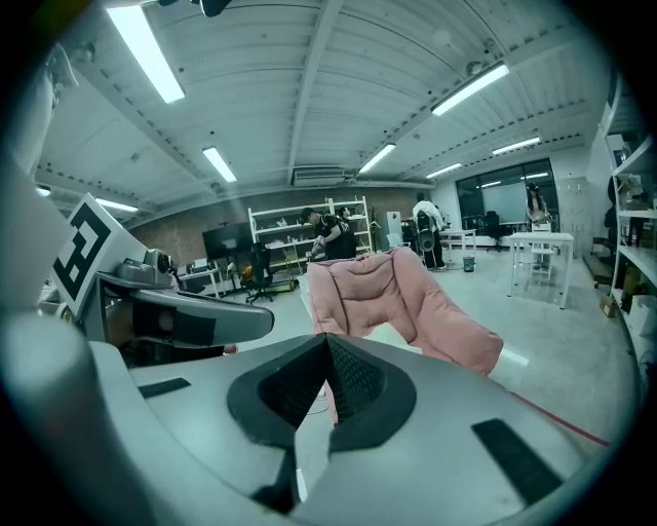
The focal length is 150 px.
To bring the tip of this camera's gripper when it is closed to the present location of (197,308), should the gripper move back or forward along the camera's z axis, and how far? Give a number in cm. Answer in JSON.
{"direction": "back", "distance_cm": 3.2}

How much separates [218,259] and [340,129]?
3.708 m

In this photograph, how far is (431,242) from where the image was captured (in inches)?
99.25

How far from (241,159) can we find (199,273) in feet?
8.510

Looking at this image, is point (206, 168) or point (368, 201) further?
point (368, 201)

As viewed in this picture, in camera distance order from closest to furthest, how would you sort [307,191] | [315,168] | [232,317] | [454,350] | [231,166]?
[232,317] → [454,350] → [231,166] → [315,168] → [307,191]

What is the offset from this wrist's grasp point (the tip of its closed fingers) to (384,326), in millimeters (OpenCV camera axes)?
(252, 251, 535)

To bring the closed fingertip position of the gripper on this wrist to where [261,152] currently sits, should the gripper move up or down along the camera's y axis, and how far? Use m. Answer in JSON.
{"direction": "up", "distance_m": 1.920}

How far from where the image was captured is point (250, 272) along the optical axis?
255.3 centimetres

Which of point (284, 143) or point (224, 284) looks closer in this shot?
point (284, 143)

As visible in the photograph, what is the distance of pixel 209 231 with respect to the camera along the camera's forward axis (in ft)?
9.628

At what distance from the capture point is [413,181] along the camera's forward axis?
13.862 feet

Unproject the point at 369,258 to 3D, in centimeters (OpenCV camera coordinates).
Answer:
(21.3, 0.1, 82.7)

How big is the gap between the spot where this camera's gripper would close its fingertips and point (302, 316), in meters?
2.052

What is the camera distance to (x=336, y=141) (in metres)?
2.418

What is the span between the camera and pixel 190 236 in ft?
10.228

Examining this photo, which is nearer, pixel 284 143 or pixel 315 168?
pixel 284 143

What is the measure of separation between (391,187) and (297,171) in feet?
9.151

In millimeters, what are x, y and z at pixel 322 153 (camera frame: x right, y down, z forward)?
(-140, -2108, 2779)

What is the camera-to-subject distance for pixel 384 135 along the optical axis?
230.2 cm

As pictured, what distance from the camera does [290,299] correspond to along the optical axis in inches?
105.15

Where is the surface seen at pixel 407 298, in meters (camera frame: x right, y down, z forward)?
(0.383, 0.200, 0.712)

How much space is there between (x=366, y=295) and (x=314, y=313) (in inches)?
11.58

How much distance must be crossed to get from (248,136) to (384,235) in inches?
145.15

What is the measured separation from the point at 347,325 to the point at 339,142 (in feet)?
9.899

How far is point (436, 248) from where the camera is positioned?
265.4cm

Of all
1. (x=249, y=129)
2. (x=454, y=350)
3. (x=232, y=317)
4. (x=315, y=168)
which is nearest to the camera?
(x=232, y=317)
